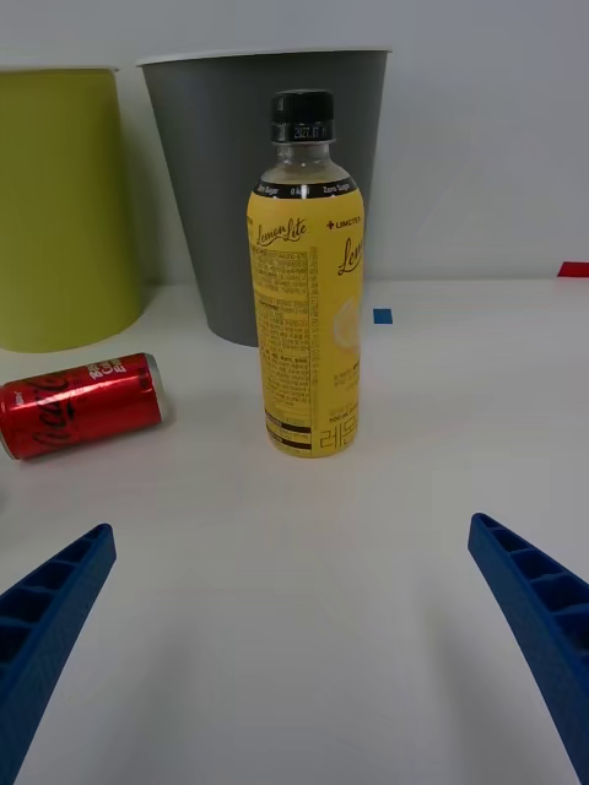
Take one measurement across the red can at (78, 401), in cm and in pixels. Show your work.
Actual size: about 5.2 cm
Endpoints: (70, 369), (89, 443)
Size in the image = sqrt((89 - 70)^2 + (443 - 369)^2) = 76 px
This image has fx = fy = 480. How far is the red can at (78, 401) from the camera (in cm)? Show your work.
Depth = focal length * actual size / size in the image = 480 * 5.2 / 76 = 32.8 cm
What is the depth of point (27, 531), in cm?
27.6
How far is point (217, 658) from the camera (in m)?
0.21
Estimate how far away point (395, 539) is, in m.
0.26
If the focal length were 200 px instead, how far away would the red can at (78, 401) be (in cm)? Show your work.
Depth = focal length * actual size / size in the image = 200 * 5.2 / 76 = 13.7 cm
